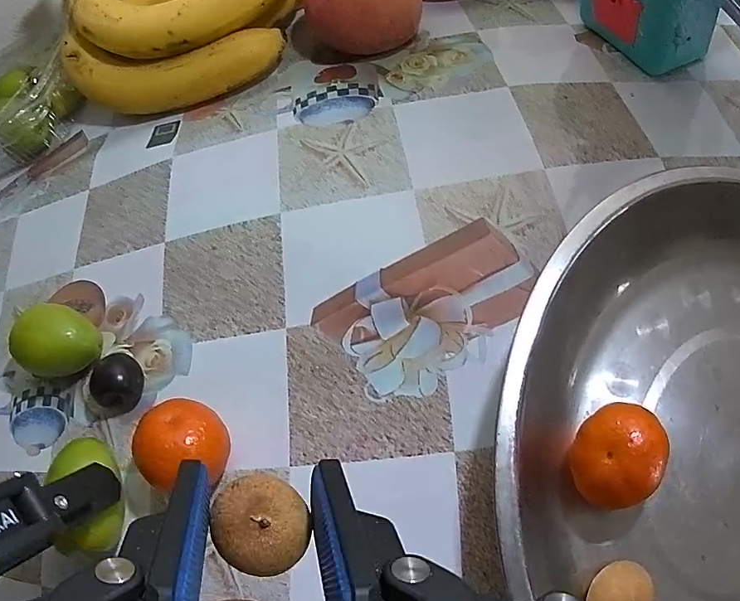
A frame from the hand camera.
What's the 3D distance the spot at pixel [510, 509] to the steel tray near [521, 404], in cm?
Around 3cm.
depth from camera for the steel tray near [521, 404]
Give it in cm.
Around 16cm.
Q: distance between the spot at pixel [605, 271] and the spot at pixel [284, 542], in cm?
Around 16cm.
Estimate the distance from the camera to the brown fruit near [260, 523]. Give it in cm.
Around 10cm.
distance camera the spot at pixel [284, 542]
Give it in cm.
Around 10cm.
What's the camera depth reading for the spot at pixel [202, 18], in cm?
Around 26cm.
